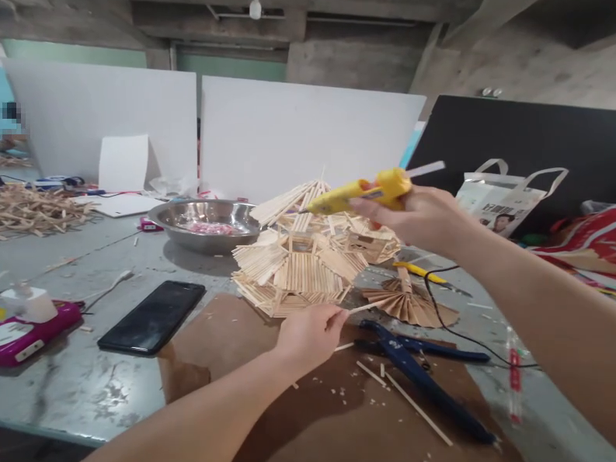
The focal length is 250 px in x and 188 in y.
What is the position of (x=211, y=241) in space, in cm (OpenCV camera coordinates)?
(-22.4, 3.2, 55.1)

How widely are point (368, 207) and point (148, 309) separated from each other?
1.219 ft

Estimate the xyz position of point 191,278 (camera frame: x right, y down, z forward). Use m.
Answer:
(-0.229, 0.124, 0.457)

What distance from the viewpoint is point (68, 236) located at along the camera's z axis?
545 millimetres

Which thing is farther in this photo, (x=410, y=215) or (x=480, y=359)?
(x=480, y=359)

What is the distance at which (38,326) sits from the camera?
0.266 metres

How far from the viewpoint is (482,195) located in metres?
0.904

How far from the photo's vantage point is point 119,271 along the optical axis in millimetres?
436

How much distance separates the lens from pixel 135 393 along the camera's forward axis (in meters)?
0.237

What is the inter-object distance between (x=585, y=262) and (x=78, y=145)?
1872 millimetres

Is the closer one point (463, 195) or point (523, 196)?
point (523, 196)

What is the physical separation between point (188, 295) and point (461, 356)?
439 millimetres

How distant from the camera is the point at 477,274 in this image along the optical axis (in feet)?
0.638

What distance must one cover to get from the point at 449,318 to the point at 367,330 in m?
0.180

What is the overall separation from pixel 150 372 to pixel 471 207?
1.056 meters

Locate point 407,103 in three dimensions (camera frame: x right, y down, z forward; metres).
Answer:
(0.334, -0.578, 0.912)

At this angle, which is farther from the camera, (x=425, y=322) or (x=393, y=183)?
(x=425, y=322)

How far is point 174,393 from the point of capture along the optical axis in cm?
23.2

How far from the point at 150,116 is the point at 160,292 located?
0.985 m

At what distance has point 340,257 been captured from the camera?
1.382 ft

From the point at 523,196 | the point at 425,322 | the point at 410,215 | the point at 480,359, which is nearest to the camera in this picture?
the point at 410,215

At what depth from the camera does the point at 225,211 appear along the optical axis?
0.670 metres

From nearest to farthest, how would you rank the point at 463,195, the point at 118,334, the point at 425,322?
1. the point at 118,334
2. the point at 425,322
3. the point at 463,195
